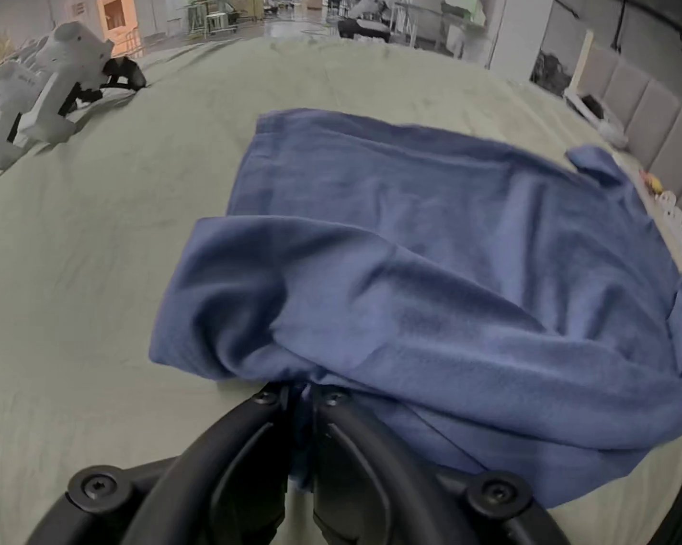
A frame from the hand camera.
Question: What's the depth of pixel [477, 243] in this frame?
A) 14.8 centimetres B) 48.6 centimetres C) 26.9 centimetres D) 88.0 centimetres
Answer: A) 14.8 centimetres

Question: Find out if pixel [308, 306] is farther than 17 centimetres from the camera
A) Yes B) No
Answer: B) No

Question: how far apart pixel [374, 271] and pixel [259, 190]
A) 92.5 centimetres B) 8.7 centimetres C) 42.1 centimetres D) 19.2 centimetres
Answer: B) 8.7 centimetres

